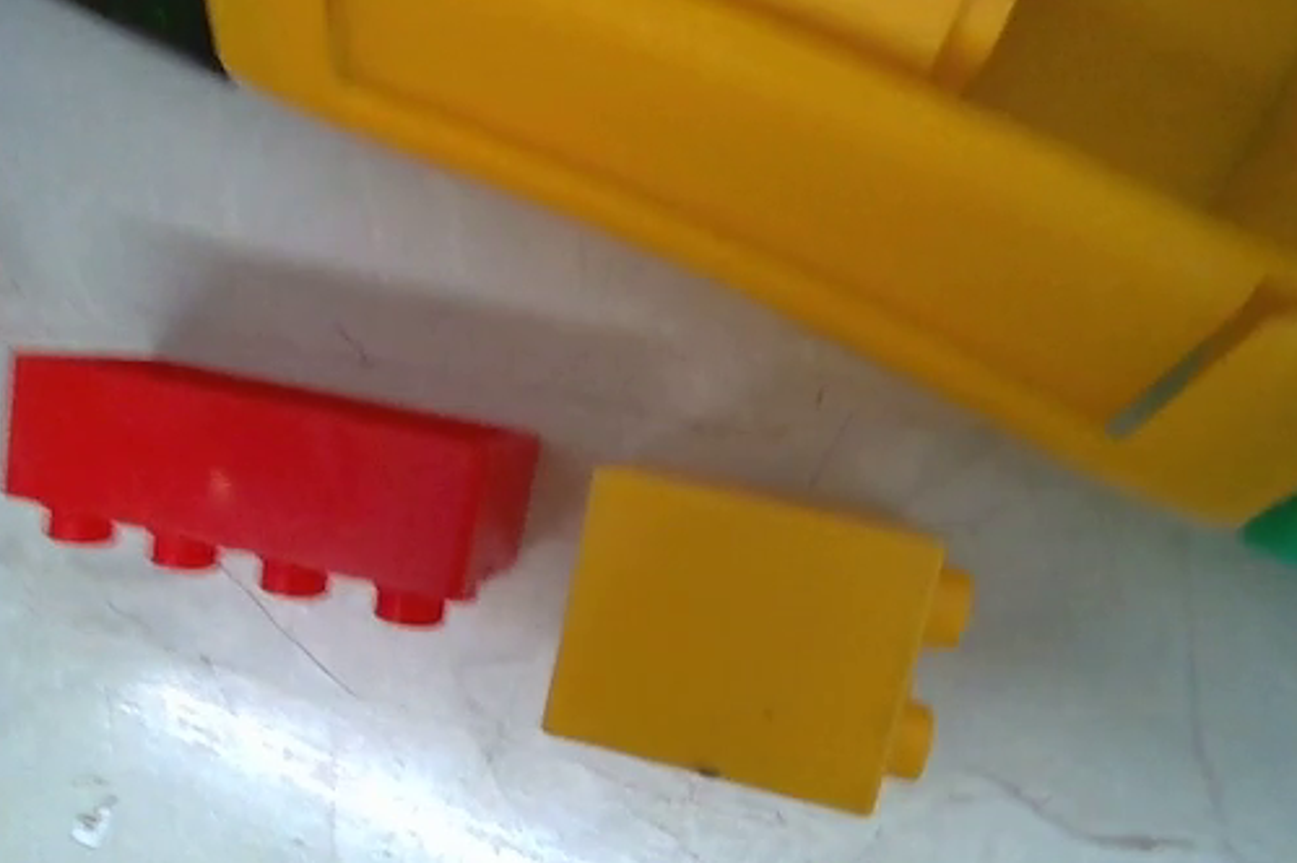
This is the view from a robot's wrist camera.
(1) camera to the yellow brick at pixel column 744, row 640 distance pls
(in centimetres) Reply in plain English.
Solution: The z-distance from the camera to the yellow brick at pixel column 744, row 640 is 11.3 centimetres.
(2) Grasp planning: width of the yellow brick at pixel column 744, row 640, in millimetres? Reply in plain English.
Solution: The true width of the yellow brick at pixel column 744, row 640 is 38 millimetres.
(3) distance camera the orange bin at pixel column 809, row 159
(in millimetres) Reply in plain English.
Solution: The estimated depth of the orange bin at pixel column 809, row 159 from the camera is 95 millimetres.
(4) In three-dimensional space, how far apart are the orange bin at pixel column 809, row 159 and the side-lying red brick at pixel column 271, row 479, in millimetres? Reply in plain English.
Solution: The distance separating the orange bin at pixel column 809, row 159 and the side-lying red brick at pixel column 271, row 479 is roughly 69 millimetres.
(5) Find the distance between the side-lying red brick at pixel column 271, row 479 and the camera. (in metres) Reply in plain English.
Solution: The distance from the camera to the side-lying red brick at pixel column 271, row 479 is 0.123 metres.
